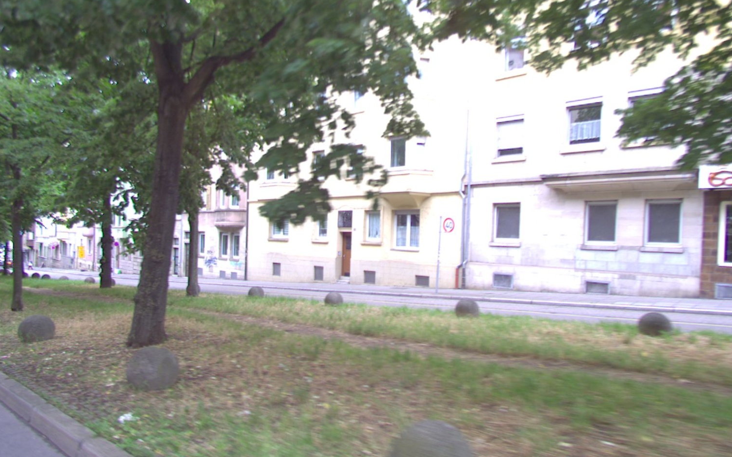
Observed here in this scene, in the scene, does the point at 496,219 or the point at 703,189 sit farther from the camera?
the point at 496,219

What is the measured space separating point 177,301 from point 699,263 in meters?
16.4

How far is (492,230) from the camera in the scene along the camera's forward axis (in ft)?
64.2

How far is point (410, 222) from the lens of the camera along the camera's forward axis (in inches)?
895

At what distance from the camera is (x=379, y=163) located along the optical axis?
421 centimetres

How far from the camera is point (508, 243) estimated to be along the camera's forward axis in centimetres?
1929

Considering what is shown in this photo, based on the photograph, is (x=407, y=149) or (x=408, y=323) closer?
(x=408, y=323)

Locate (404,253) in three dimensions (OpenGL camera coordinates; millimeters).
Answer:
(1806, -1165, -22566)

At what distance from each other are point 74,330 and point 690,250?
16.7 meters

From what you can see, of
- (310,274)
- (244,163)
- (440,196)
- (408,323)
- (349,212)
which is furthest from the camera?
(310,274)

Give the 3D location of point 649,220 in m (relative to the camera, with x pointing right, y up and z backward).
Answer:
(9.42, 0.23, -16.01)

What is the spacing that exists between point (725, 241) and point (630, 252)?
103 inches

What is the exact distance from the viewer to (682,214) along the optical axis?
50.4ft

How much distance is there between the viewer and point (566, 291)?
17401 mm

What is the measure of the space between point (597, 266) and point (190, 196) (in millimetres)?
13824

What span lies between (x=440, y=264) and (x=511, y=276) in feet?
10.9

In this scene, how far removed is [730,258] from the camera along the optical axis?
46.7 ft

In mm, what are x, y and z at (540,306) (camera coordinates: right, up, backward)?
(5620, -2463, -15513)

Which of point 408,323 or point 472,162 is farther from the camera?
point 472,162

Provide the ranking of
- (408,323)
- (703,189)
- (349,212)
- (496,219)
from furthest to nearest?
(349,212) > (496,219) > (703,189) > (408,323)

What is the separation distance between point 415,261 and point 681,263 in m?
10.4

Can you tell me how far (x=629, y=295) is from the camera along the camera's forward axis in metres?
16.0

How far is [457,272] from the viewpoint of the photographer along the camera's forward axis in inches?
800
